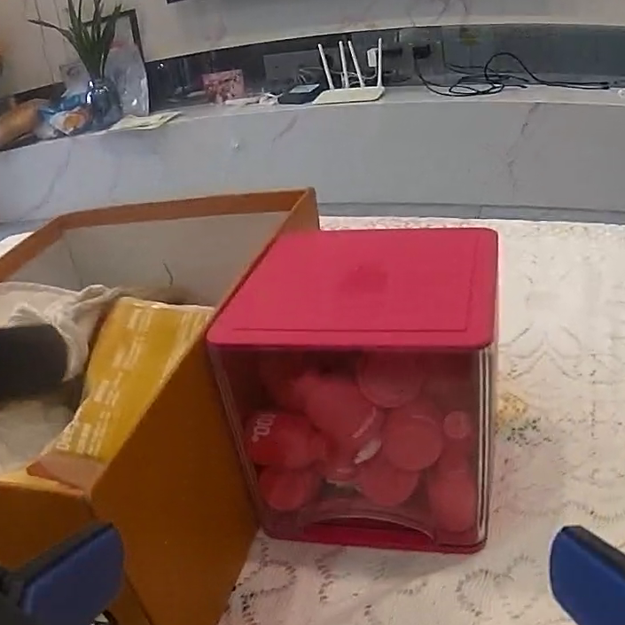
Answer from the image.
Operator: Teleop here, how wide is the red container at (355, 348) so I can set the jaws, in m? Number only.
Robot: 0.114
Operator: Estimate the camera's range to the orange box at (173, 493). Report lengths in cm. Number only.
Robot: 25.3
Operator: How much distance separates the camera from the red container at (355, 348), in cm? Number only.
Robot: 25.8
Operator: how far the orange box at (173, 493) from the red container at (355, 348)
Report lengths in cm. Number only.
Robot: 9.1
